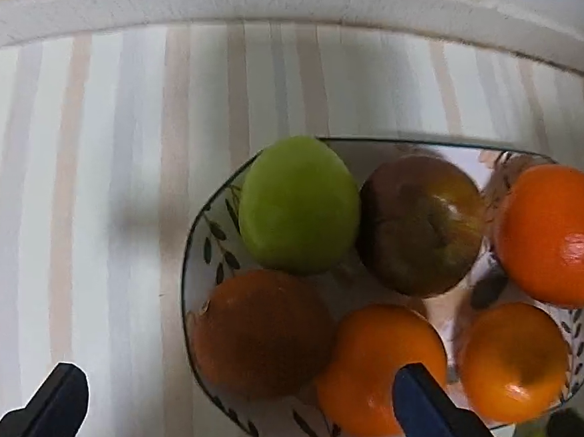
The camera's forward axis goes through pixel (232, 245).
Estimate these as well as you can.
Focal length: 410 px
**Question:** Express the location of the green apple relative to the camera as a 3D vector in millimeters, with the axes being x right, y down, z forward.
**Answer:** (23, -17, 154)

